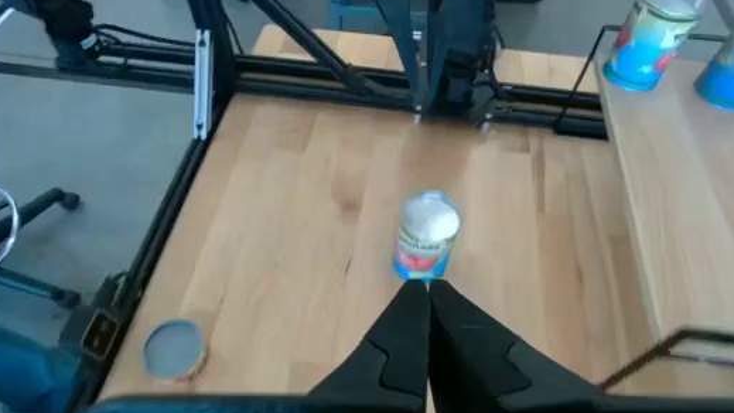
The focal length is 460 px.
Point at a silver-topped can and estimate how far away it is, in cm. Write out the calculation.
Position in the image: (427, 219)
Edge pixels: (398, 231), (453, 239)
Apparent span = sqrt((453 - 398)**2 + (239 - 231)**2) = 56 px
Real span ~ 5.8 cm
Depth = focal length * real span / apparent span = 460 * 5.8 / 56 = 47.6 cm
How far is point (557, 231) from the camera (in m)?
0.610
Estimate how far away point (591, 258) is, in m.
0.589
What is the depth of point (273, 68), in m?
0.753
